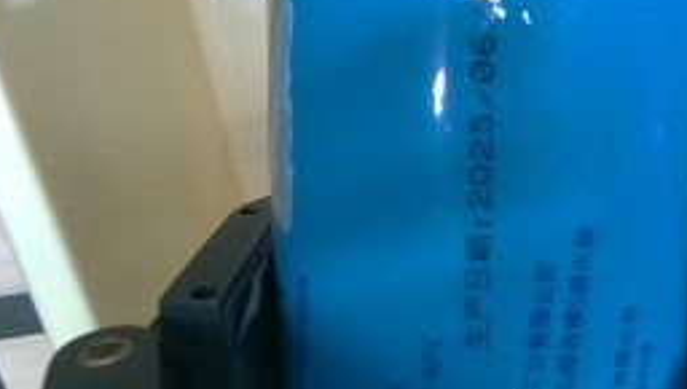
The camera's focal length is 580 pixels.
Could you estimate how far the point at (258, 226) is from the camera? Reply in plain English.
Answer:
Roughly 90 mm.
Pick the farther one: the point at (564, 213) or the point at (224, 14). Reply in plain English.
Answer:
I think the point at (224, 14).
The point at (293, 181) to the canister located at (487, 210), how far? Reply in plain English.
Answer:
I get 23 mm.
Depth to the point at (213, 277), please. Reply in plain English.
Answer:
Estimated at 76 mm.
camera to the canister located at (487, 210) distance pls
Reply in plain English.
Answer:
Somewhere near 59 mm.
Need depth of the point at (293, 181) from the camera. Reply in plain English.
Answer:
Roughly 69 mm from the viewpoint.
